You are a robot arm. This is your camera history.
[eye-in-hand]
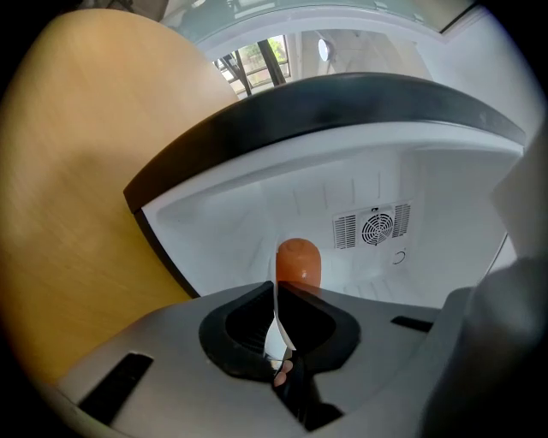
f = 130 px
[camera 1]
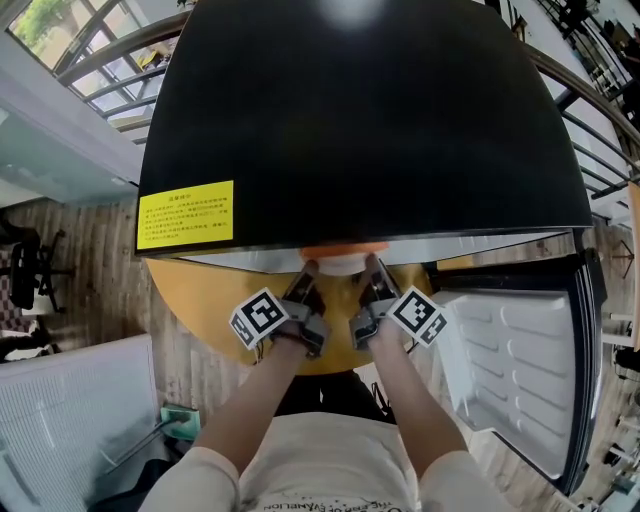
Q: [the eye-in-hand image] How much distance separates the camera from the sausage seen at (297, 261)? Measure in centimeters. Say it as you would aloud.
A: Eleven centimetres
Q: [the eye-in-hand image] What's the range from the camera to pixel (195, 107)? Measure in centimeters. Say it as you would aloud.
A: Eighteen centimetres
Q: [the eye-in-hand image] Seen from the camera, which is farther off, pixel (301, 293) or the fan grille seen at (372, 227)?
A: The fan grille seen at (372, 227)
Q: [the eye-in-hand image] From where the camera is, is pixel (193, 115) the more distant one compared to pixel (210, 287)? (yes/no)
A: Yes
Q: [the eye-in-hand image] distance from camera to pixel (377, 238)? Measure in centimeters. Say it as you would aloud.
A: Twenty-six centimetres
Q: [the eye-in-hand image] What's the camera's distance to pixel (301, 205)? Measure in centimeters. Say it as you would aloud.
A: Twenty-six centimetres
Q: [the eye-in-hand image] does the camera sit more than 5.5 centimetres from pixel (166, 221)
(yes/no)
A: Yes
